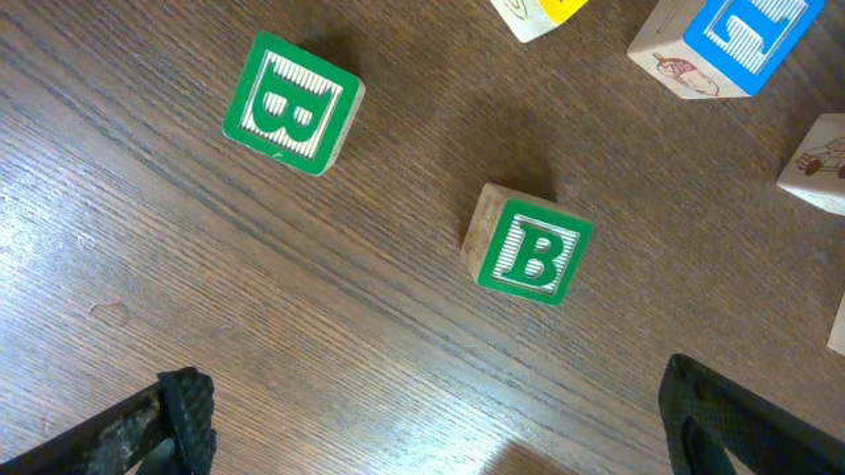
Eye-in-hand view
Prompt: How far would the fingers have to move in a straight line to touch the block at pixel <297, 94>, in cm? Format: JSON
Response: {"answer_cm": 8.3}

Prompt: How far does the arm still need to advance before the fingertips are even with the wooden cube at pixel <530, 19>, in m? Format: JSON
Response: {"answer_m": 0.074}

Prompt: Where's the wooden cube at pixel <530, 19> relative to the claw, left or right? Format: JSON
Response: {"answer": "right"}

